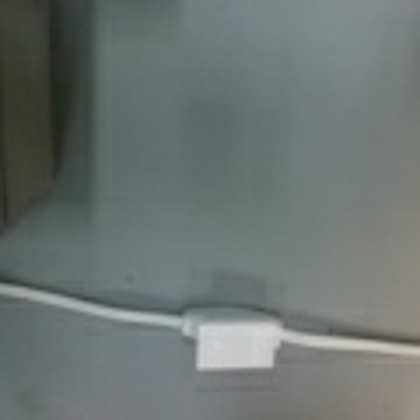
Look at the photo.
Operator: Determine whether the small white block at (236, 344) is narrower than 0.08 metres. Answer yes or no.
Robot: yes
Operator: camera to the small white block at (236, 344) distance pls
In m, please.
Robot: 0.296 metres
Operator: wondering how long the small white block at (236, 344) is
In m, please.
Robot: 0.049 metres
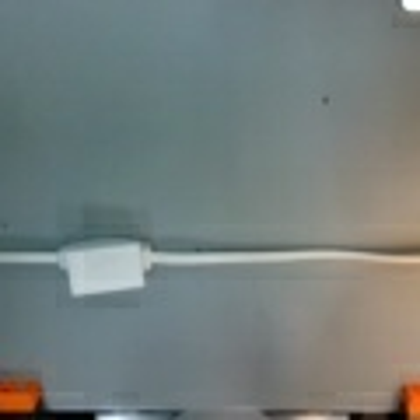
Operator: Determine whether the small white inline block at (103, 267) is narrower than 0.02 metres. Answer yes or no.
Robot: no
Operator: camera to the small white inline block at (103, 267) distance pls
In m, please.
Robot: 0.322 metres
Operator: wondering how long the small white inline block at (103, 267) is
In m, please.
Robot: 0.048 metres
